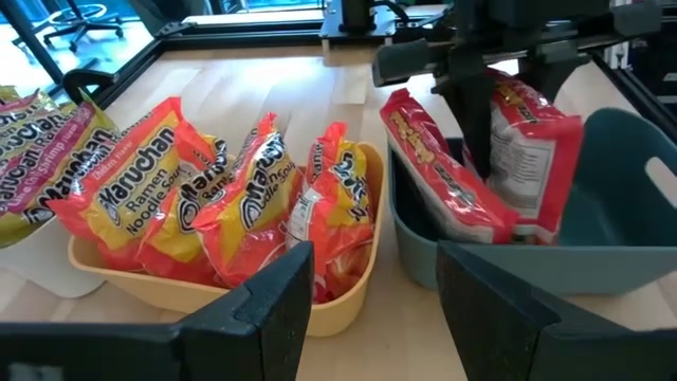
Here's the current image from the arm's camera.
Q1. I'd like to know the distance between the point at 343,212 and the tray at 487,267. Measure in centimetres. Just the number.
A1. 11.4

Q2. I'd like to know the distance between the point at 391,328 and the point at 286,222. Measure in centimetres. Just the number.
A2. 11.0

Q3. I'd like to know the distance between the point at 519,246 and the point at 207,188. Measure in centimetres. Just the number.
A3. 19.8

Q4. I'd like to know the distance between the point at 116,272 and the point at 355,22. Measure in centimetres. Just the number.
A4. 52.4

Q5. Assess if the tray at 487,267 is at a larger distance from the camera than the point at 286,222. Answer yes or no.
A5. no

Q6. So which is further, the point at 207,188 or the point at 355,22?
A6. point at 355,22

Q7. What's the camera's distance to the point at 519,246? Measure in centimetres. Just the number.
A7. 19.6

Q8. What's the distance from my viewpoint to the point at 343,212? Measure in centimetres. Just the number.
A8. 19.4

